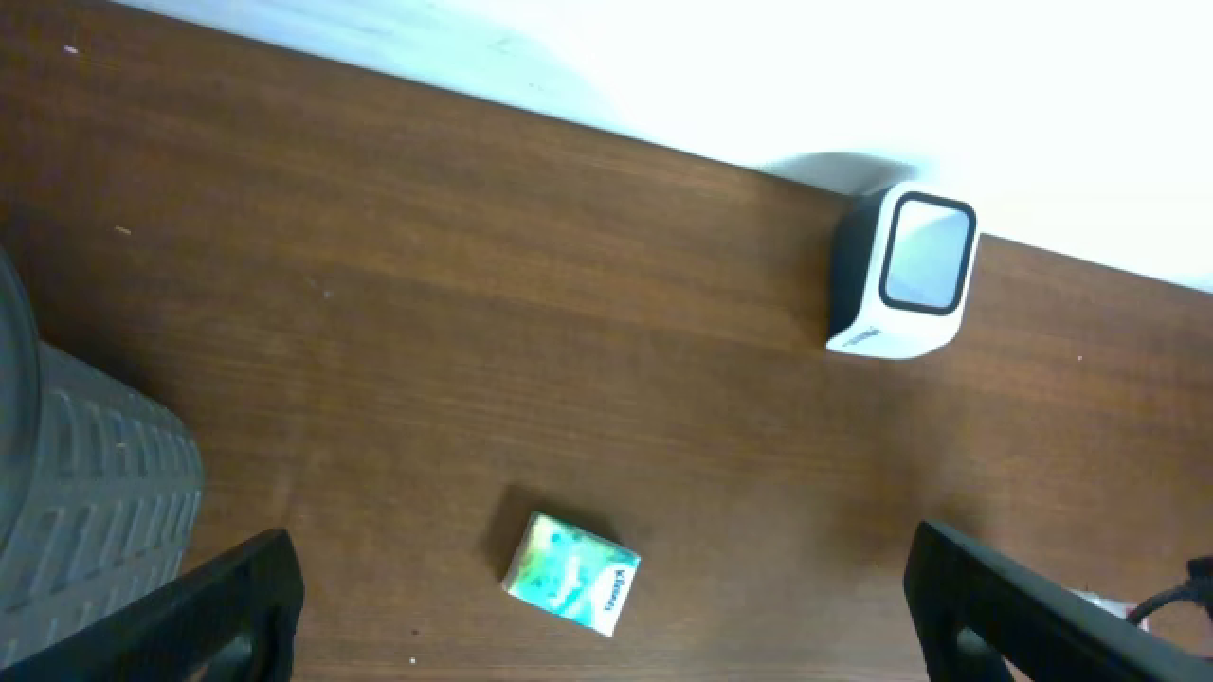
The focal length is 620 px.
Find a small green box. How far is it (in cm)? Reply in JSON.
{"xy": [571, 576], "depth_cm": 38.8}
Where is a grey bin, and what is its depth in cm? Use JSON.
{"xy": [99, 451], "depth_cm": 22.1}
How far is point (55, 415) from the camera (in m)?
0.191
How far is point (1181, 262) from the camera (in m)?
0.592
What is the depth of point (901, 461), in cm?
50.6
